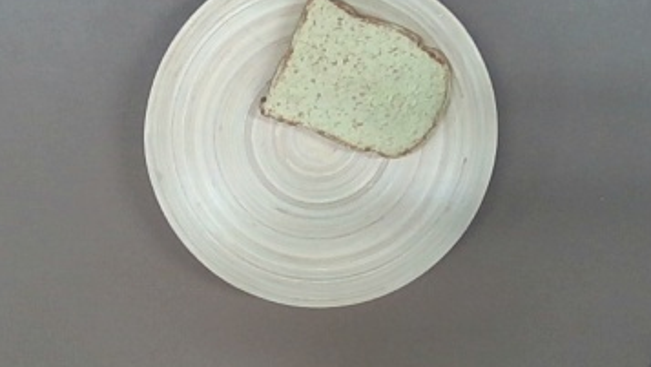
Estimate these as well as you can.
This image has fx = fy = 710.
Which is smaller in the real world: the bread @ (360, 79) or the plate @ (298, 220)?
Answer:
bread
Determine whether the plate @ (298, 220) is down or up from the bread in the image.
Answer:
down
